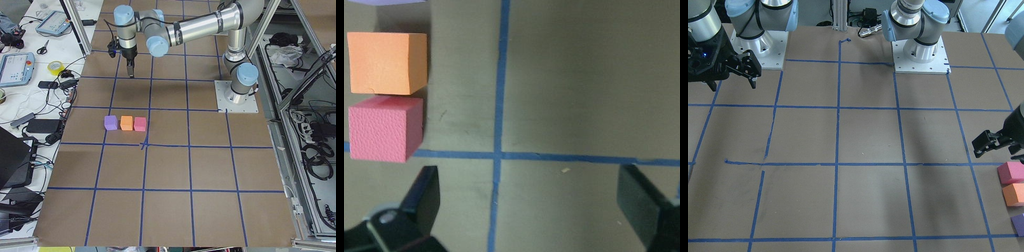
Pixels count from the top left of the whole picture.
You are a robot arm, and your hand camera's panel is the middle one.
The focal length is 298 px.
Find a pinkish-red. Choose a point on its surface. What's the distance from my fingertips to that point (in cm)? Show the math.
Where the fingertips would meet: at (527, 170), depth ≈ 15.9 cm
Pinkish-red: at (384, 128), depth ≈ 30.9 cm
Forward = object depth − fingertip depth = 30.9 − 15.9 = 15.0 cm
Right of the fingertips ≈ -13.8 cm
Down from the fingertips ≈ -0.8 cm
Total distance = √(forward² + right² + down²) = √(15.0² + (-13.8)² + (-0.8)²) = 20.4 cm
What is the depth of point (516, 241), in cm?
41.1
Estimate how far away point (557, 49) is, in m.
0.34
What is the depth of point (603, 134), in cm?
36.9
